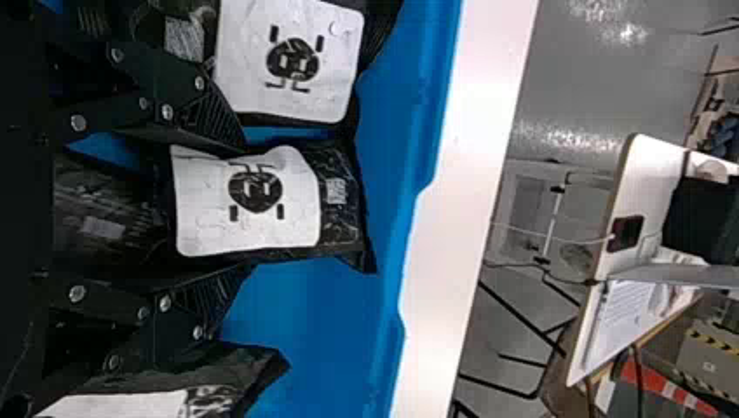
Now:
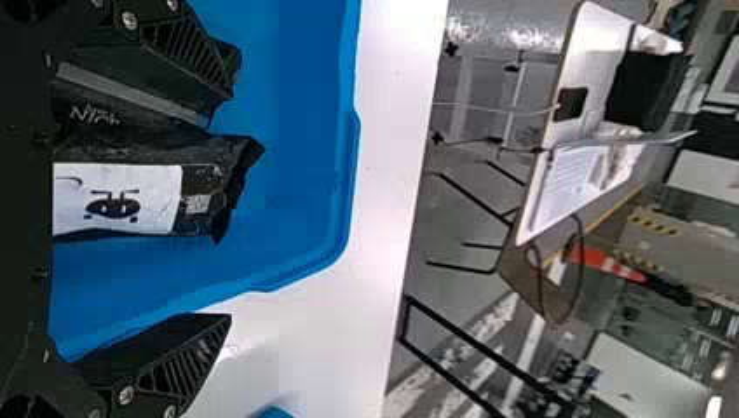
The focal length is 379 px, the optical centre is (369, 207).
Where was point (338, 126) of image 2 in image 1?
[379, 333]
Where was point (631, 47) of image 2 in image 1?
[687, 173]
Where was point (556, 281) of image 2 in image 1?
[604, 406]
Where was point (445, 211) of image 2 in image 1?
[478, 316]
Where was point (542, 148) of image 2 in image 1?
[596, 280]
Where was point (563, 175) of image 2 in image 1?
[619, 306]
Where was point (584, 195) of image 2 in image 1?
[642, 325]
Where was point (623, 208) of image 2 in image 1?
[679, 320]
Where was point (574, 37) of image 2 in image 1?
[628, 167]
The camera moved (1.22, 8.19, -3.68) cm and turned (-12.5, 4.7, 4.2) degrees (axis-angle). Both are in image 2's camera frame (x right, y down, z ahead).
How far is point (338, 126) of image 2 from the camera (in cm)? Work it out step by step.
Same point in image 1: (379, 333)
Lens distortion: small
With the camera's turn undone = (379, 333) rotated by (12.5, -4.7, -4.2) degrees = (354, 246)
Disparity in y = 246 − 126 = 120 px
Pixels from centre = 246 − 207 = 39 px
Depth = (focal length × move down − pixels from centre × move ahead) / disparity = (379 × 8.19 − 39 × (-3.68)) / 120 = (3104.01 − (-143.52)) / 120 = 3247.53 / 120 = 27.1 cm
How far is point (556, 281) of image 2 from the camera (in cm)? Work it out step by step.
Same point in image 1: (604, 406)
Lens distortion: small
With the camera's turn undone = (604, 406) rotated by (12.5, -4.7, -4.2) degrees = (556, 290)
Disparity in y = 290 − 281 = 9 px, too small to triangulate
Depth by eye ≈ 470.7 cm
